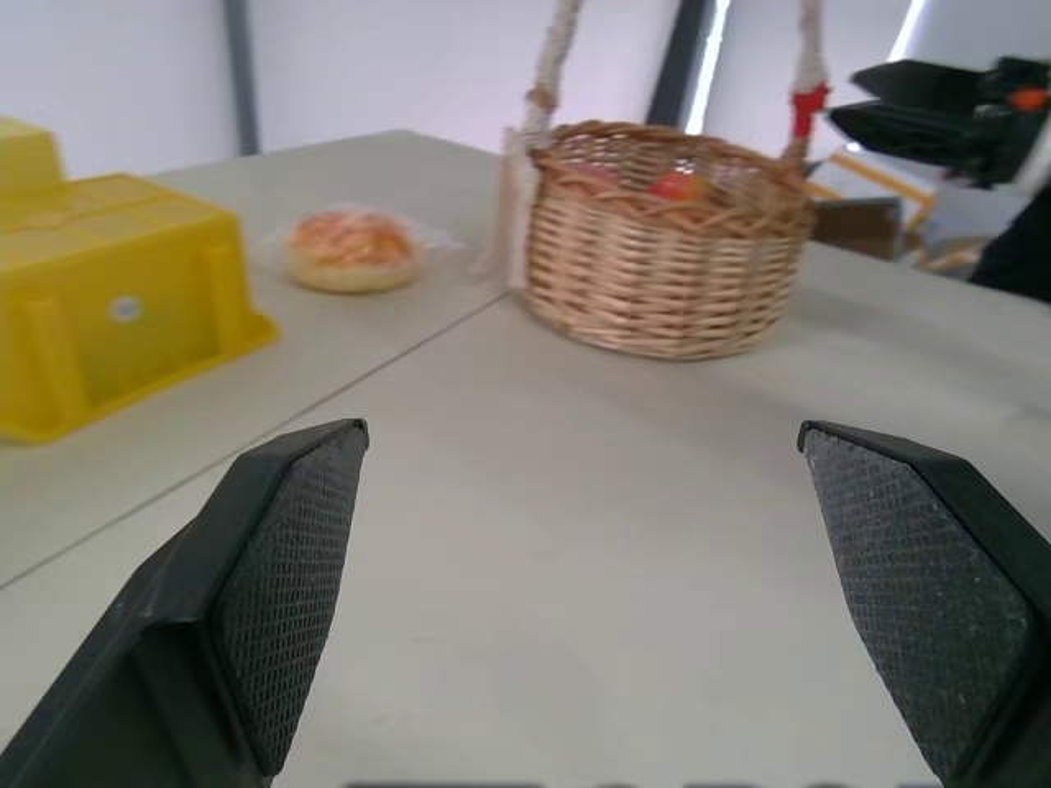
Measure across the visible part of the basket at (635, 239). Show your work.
True span ≈ 16.9 cm
Edges: (528, 229), (799, 256)
Span in pixels = √((799 − 528)² + (256 − 229)²) = 272 px
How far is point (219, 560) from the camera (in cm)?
6.2
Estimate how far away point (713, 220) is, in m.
0.363
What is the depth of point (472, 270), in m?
0.492
